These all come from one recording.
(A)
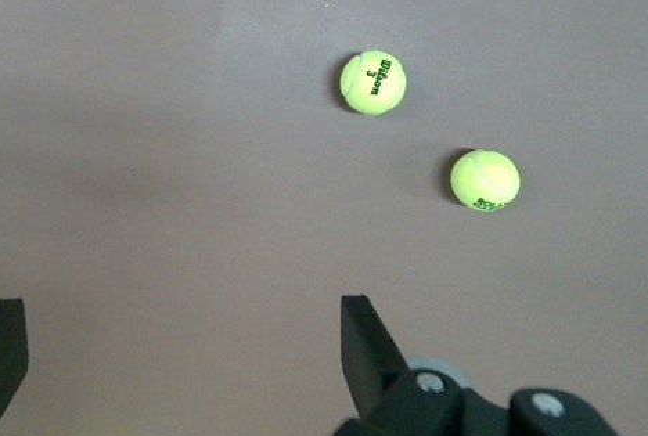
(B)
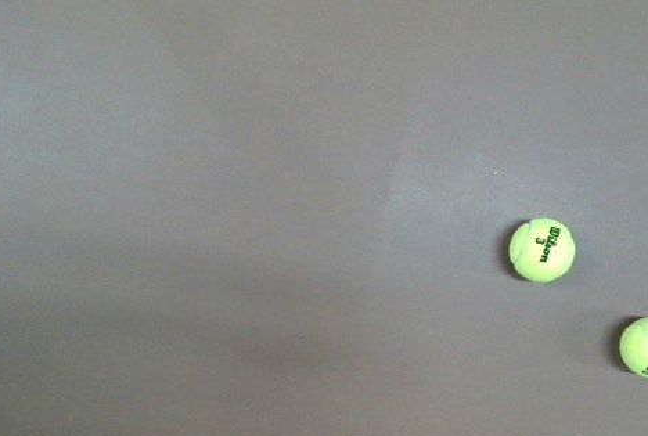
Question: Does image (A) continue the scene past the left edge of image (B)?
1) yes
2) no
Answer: 2

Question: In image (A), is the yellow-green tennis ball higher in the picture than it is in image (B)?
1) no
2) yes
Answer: 2

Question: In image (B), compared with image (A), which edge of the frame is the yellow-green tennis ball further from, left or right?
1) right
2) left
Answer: 2

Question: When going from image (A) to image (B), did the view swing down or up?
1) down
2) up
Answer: 2

